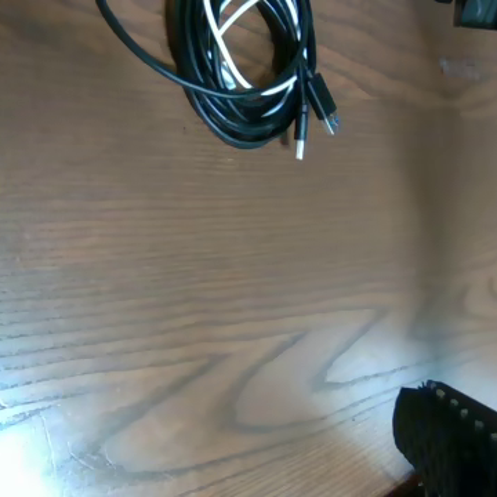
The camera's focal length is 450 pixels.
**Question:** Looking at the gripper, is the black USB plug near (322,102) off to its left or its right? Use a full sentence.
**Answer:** Relative to my fingers, the black USB plug near (322,102) is on my right.

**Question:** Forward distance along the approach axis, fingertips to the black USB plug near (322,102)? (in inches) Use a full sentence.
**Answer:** Along where the gripper points, the separation between its tips and the black USB plug near (322,102) is 9.5 in.

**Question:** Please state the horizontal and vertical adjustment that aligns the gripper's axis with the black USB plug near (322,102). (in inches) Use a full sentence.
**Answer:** In the tool frame, pointing the fingers straight at the black USB plug near (322,102) calls for a shift of 3.3 in to the right and 1.1 in up.

